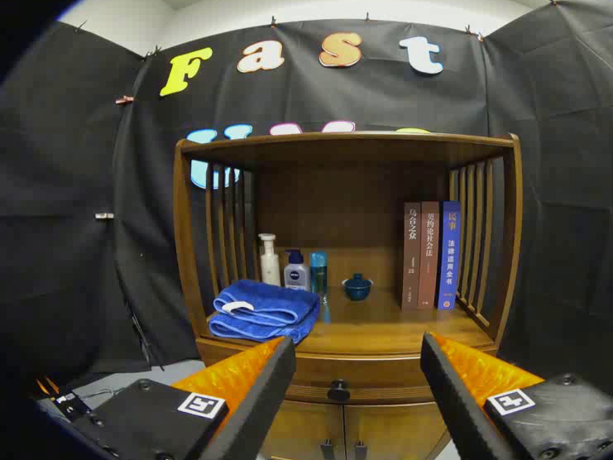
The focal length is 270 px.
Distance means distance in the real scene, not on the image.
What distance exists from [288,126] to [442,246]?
800 mm

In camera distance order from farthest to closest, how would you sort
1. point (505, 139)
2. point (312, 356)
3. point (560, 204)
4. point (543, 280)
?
point (543, 280), point (560, 204), point (312, 356), point (505, 139)

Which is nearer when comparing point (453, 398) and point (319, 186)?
point (453, 398)

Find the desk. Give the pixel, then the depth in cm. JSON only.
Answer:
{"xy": [392, 319], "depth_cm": 50.4}

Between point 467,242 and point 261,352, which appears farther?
point 467,242

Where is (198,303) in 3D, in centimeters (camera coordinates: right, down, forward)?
(-20.5, 15.1, 45.7)

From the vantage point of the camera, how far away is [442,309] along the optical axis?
52.3cm

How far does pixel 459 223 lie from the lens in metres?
0.49

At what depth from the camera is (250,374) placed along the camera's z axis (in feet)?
0.34

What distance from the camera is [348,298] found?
650 mm

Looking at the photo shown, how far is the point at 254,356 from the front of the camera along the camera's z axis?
12.1 cm

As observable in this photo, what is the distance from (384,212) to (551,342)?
0.84 metres

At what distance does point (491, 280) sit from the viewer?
784 millimetres

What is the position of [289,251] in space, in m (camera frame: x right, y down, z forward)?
(-0.044, 0.059, 0.670)

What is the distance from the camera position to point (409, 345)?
15.54 inches

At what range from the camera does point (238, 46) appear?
3.237 feet

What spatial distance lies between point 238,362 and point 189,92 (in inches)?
53.85

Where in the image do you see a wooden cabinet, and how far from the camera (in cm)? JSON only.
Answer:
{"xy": [183, 253], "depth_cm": 42.8}

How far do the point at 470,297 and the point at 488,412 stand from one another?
52.2 cm
